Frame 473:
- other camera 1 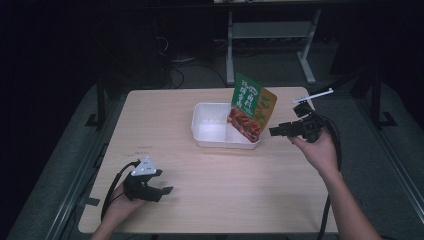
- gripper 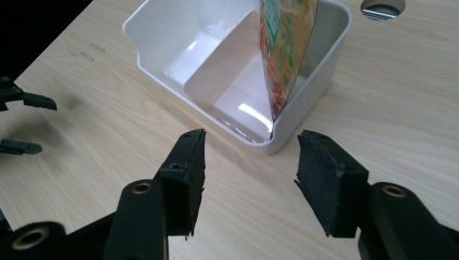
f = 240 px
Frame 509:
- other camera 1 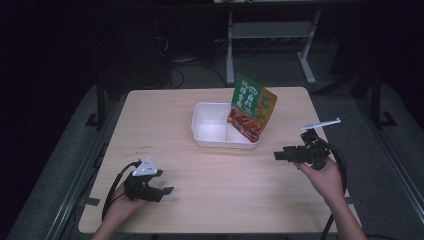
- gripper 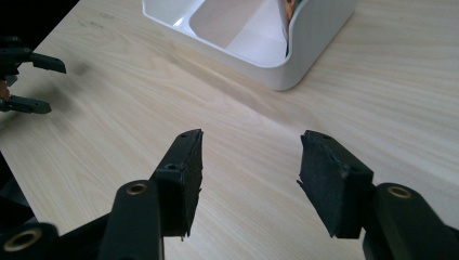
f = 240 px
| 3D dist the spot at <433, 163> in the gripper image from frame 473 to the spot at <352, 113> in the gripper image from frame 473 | 83 millimetres. |
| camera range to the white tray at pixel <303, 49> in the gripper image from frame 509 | 189 millimetres. |
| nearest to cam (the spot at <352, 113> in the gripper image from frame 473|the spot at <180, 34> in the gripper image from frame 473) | The spot at <352, 113> in the gripper image from frame 473. |
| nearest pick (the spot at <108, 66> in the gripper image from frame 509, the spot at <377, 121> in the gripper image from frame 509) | The spot at <377, 121> in the gripper image from frame 509. |
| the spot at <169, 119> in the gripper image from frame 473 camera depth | 323 millimetres. |
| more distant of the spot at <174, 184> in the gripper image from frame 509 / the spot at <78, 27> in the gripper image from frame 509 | The spot at <78, 27> in the gripper image from frame 509. |
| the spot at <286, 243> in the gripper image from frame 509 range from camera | 180 millimetres. |
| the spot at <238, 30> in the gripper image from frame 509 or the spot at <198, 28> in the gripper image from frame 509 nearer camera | The spot at <198, 28> in the gripper image from frame 509. |
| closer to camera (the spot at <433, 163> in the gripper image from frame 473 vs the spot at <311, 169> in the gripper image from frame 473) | The spot at <311, 169> in the gripper image from frame 473. |
